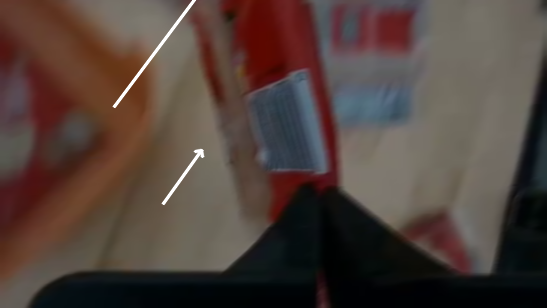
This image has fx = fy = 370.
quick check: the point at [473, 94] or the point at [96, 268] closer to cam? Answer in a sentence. Between the point at [473, 94] and the point at [96, 268], the lens is nearest to the point at [96, 268].
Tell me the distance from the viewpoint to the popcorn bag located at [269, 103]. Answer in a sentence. The distance between the lens and the popcorn bag located at [269, 103] is 121 mm.
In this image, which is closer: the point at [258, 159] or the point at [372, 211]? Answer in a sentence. In the depth comparison of the point at [258, 159] and the point at [372, 211], the closer one is the point at [258, 159].
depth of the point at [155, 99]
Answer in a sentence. The camera sees the point at [155, 99] at a depth of 308 mm.
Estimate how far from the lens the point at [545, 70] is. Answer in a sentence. The camera sees the point at [545, 70] at a depth of 400 mm.
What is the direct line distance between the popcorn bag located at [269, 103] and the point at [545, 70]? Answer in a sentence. The distance of the popcorn bag located at [269, 103] from the point at [545, 70] is about 424 mm.
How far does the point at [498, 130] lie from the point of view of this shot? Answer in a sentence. The photo places the point at [498, 130] at a depth of 378 mm.
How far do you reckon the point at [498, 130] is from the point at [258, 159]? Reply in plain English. Straight-line distance, the point at [498, 130] to the point at [258, 159]: 346 mm.
